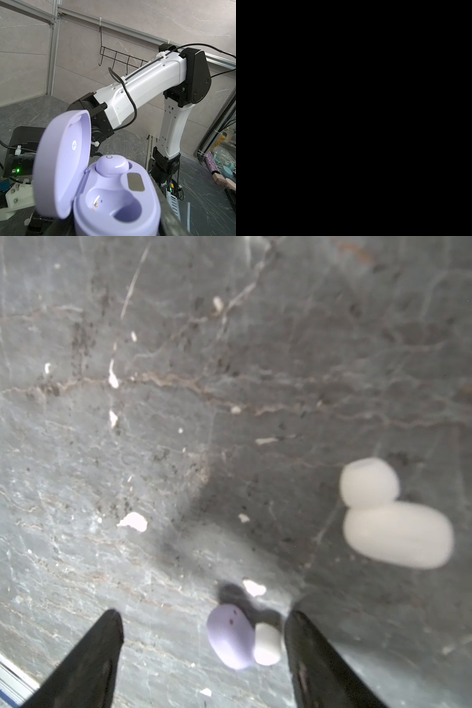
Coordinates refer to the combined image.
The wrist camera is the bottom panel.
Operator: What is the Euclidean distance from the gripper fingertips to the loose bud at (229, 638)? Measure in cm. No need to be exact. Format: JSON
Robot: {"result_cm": 1}
